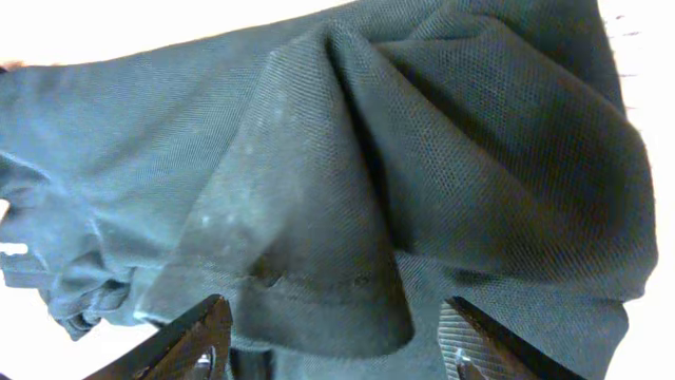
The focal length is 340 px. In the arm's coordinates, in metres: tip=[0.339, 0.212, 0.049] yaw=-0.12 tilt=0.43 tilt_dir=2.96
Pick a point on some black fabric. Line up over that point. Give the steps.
Black fabric: pixel (348, 164)
Where the gripper would land: (392, 224)
Offset right in the image ≈ -0.006 m
Offset up in the image ≈ 0.036 m
Image right, in the arm's axes = (cos(yaw), sin(yaw)) = (cos(-0.12), sin(-0.12)) = (0.993, -0.120)
Image up, in the arm's axes = (-sin(yaw), cos(yaw)) = (0.120, 0.993)
Move = offset right × image right + offset up × image up = -0.006 × (0.993, -0.120) + 0.036 × (0.120, 0.993) = (-0.002, 0.036) m
New position = tip + move = (0.339, 0.212) + (-0.002, 0.036) = (0.337, 0.248) m
Length of the move = √((-0.002)² + 0.036²) = 0.036 m
Already lined up (within 0.02 m)? 0.036 ≥ 0.02, so no
